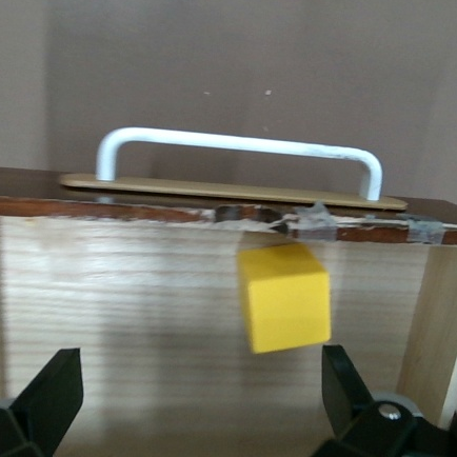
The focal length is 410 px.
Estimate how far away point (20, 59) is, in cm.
33.1
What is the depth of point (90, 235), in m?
0.258
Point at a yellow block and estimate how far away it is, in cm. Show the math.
Position in the image: (284, 283)
Opposite edges: (279, 247), (293, 347)
Size in the image = sqrt((293 - 279)^2 + (347 - 247)^2) = 101 px
True size ≈ 6.2 cm
Distance from the camera = focal length * true size / size in the image = 410 * 6.2 / 101 = 25.2 cm
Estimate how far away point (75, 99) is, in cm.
34.6
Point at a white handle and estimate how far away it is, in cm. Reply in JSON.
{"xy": [106, 170], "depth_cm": 22.3}
